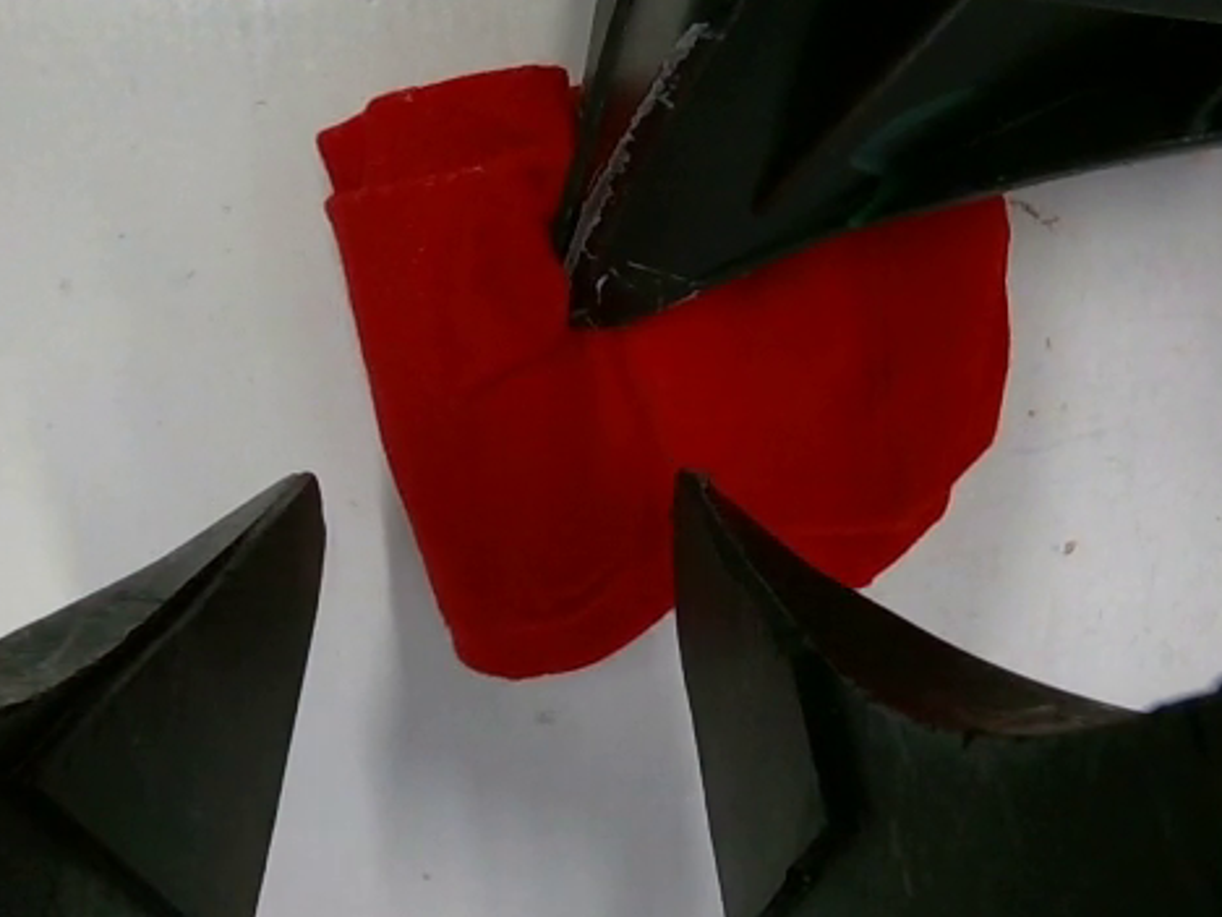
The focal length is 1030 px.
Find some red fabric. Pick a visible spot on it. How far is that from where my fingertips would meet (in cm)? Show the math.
Where the fingertips would meet: at (490, 501), depth ≈ 14.9 cm
Red fabric: at (829, 385), depth ≈ 16.8 cm
Ahead = object depth - fingertip depth = 16.8 - 14.9 = 1.9 cm
Right of the fingertips ≈ 5.5 cm
Down from the fingertips ≈ -1.7 cm
Straight-line distance = √(ahead² + right² + down²) = √(1.9² + 5.5² + (-1.7)²) = 6.1 cm
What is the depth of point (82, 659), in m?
0.083
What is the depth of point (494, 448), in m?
0.156
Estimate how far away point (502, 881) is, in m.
0.209
